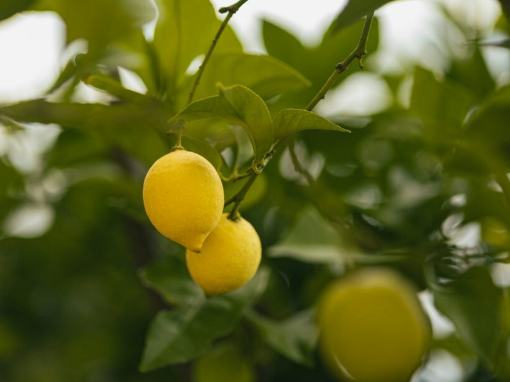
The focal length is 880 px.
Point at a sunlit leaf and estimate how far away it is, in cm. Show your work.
Pixel: (197, 325)
Opposite edges: (140, 365), (268, 275)
Size in pixels = sqrt((268 - 140)^2 + (365 - 275)^2) = 156 px
True size ≈ 13.4 cm
Distance = focal length * true size / size in pixels = 880 * 13.4 / 156 = 75.6 cm
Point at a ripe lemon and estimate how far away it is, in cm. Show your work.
Pixel: (184, 198)
Opposite edges: (175, 150), (194, 250)
Size in pixels = sqrt((194 - 175)^2 + (250 - 150)^2) = 102 px
True size ≈ 6.8 cm
Distance = focal length * true size / size in pixels = 880 * 6.8 / 102 = 58.7 cm
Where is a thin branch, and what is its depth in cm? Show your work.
Pixel: (309, 107)
Opposite edges: (230, 218), (373, 12)
Size in pixels = sqrt((373 - 230)^2 + (218 - 12)^2) = 251 px
True size ≈ 18.0 cm
Distance = focal length * true size / size in pixels = 880 * 18.0 / 251 = 63.1 cm
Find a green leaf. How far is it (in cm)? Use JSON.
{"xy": [86, 114], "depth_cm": 71.7}
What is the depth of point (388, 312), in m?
0.740
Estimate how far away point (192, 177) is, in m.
0.586
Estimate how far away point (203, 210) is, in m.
0.586
